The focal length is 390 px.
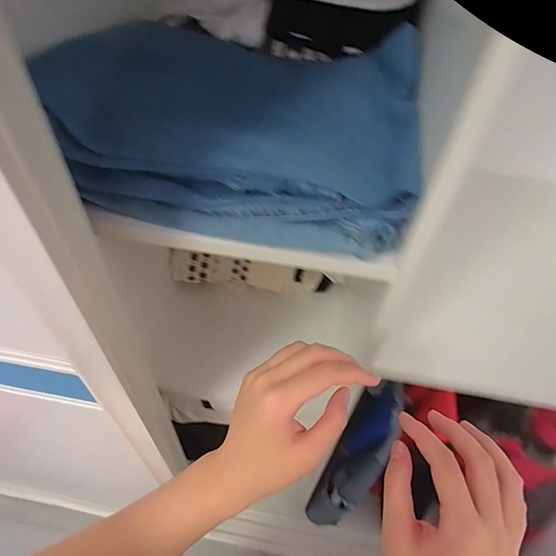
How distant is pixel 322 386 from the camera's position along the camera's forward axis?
0.25 m

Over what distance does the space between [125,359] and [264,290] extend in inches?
11.17

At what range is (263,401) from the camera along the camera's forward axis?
253mm

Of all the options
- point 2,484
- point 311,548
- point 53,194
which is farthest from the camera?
point 2,484

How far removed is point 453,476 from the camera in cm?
23.7

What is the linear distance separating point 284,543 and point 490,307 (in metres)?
0.91

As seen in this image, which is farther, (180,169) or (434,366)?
(434,366)

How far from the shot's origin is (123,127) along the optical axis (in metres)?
0.35

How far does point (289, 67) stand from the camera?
18.10 inches

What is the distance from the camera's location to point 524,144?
73.3cm

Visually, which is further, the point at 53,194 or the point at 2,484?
the point at 2,484

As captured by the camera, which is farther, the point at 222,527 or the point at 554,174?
the point at 222,527

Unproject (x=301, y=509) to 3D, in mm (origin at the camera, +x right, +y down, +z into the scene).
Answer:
(68, 688, 1157)

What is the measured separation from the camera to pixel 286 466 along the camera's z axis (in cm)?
25.3

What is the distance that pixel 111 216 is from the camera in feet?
1.22

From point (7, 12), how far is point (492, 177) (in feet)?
2.56

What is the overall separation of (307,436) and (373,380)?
60 millimetres

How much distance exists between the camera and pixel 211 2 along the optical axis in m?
0.46

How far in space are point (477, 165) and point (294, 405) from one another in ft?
2.28

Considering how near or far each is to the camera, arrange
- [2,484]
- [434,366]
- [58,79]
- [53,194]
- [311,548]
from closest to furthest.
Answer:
[53,194] → [58,79] → [434,366] → [311,548] → [2,484]

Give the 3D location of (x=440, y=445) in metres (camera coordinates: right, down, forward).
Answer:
(0.105, 0.108, 0.250)

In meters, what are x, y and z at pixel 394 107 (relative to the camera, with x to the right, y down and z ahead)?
(0.112, -0.164, 0.373)

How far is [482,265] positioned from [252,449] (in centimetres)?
68.4
